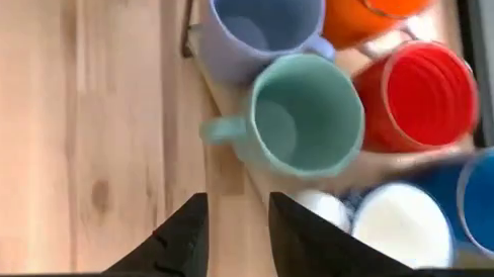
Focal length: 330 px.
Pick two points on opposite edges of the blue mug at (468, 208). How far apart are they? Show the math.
Physical size ≈ 6.8 cm
Opposite edges: (468, 156), (468, 247)
Apparent size = 247 − 156 = 91 px
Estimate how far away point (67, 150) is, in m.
0.334
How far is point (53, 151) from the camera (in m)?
0.332
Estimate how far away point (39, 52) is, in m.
0.339
